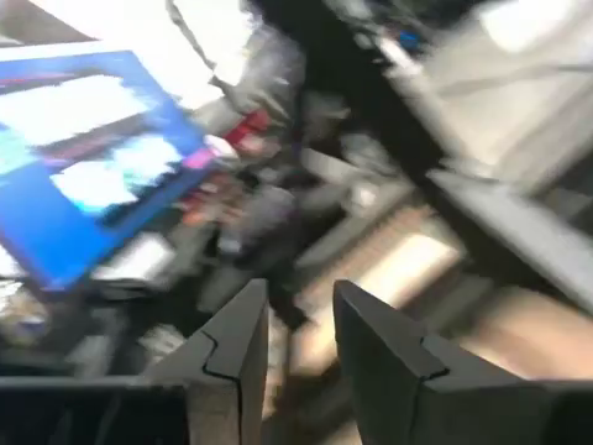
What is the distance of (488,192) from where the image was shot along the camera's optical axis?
0.923ft

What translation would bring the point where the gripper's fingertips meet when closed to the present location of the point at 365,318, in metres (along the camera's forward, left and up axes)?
(-0.027, -0.012, 0.001)

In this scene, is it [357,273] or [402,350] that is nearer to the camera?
[402,350]

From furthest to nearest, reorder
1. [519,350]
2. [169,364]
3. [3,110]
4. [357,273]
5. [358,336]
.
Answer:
[3,110]
[357,273]
[519,350]
[358,336]
[169,364]

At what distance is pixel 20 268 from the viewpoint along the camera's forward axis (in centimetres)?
52.9

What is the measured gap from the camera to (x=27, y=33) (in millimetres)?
2377

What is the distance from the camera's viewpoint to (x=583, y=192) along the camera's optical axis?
0.313 metres

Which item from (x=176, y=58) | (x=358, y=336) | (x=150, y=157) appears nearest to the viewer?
(x=358, y=336)

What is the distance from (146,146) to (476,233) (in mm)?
756

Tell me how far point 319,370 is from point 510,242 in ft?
0.639

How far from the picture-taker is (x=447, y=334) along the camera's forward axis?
0.317m

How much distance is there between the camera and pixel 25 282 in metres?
0.525

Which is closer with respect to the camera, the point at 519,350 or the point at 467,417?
the point at 467,417

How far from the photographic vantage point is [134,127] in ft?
2.853

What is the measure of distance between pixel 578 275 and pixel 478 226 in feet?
0.229

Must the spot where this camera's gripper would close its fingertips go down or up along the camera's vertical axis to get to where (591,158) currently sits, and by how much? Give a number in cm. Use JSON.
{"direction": "up", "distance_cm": 7.0}

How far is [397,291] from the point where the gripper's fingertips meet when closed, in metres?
0.304

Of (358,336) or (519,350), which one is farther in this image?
(519,350)

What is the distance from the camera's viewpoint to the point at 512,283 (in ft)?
1.034

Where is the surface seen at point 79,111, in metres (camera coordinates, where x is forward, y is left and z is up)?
(0.765, 0.432, 0.221)

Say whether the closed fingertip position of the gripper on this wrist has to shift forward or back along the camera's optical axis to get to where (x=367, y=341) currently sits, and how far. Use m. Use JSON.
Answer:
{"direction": "back", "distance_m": 0.029}

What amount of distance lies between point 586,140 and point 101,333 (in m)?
0.542

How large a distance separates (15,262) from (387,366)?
0.611 m

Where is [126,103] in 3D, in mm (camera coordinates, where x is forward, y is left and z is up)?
(897, 393, 276)

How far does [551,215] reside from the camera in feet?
0.923

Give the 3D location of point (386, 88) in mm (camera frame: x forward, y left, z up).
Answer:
(289, -63, 95)

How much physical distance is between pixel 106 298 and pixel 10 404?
54.3 centimetres
